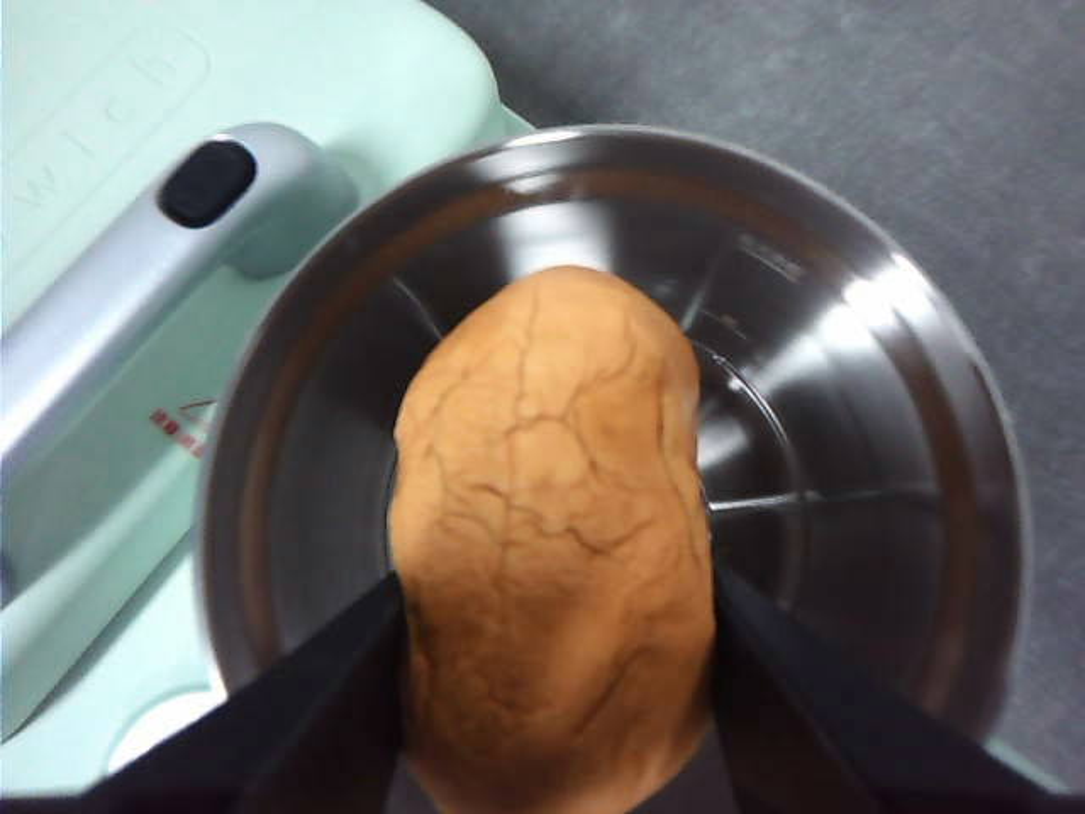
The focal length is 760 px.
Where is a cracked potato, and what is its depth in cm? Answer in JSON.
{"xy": [551, 543], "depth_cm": 9.9}
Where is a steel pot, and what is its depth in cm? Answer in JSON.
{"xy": [882, 426], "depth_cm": 16.5}
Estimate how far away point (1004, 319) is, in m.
0.30
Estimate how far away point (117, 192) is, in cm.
20.8
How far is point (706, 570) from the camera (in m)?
0.10
